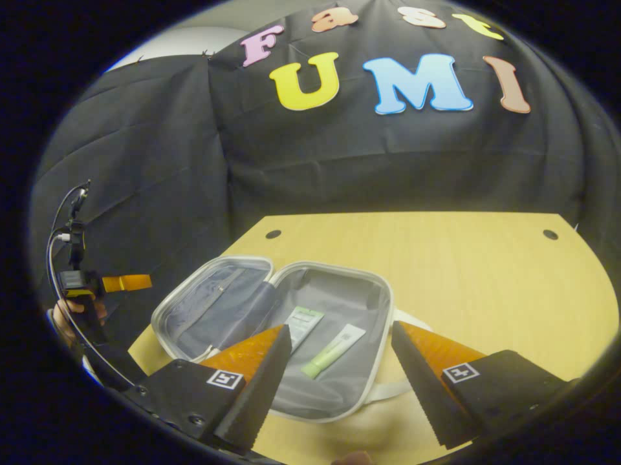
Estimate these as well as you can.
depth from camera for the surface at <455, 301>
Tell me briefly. 25.5 centimeters or so.
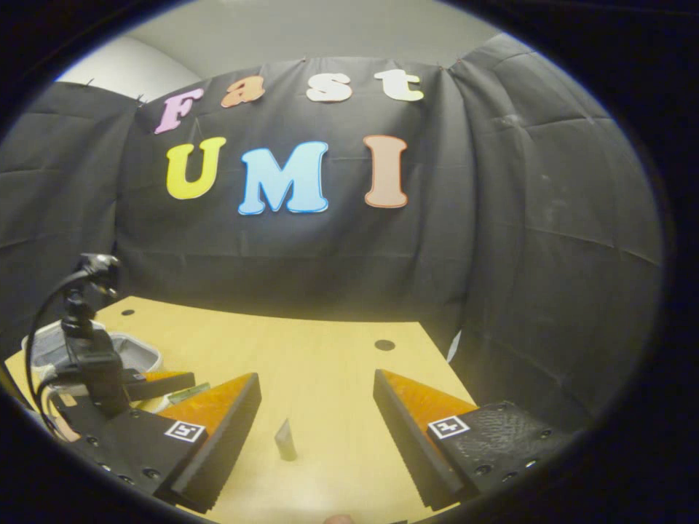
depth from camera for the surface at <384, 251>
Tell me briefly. 75.5 centimeters or so.
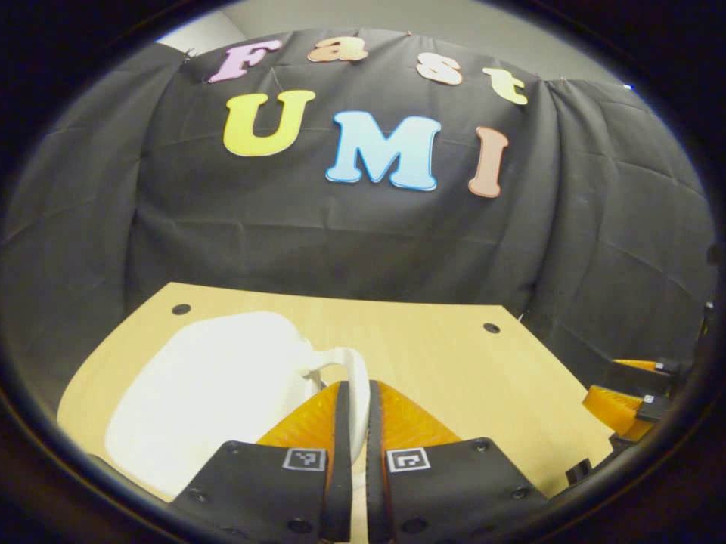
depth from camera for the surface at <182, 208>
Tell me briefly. 83.6 centimeters or so.
